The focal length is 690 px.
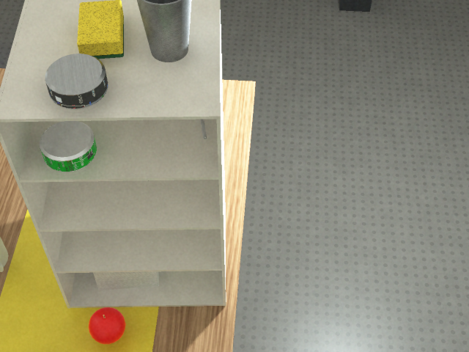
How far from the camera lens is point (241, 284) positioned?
7.395 feet

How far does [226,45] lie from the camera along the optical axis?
2992mm

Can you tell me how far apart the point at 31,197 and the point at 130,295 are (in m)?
0.363

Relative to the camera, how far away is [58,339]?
53.38 inches

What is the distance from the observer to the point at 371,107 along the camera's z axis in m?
2.755

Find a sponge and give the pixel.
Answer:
(101, 29)

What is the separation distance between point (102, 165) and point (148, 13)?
0.858 feet

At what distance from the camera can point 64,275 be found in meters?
1.355

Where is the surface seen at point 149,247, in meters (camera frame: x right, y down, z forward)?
(-0.162, 0.137, 1.319)

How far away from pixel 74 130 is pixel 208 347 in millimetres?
519

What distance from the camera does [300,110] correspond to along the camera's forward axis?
2747 mm

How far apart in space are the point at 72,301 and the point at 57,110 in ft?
1.817

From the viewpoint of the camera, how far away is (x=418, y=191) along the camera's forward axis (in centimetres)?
249.0

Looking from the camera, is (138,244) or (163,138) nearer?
(163,138)

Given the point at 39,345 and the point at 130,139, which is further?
the point at 39,345

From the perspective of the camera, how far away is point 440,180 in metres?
2.523

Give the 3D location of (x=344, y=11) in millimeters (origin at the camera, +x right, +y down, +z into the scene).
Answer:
(498, -747, 3136)

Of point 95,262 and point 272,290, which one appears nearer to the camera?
point 95,262
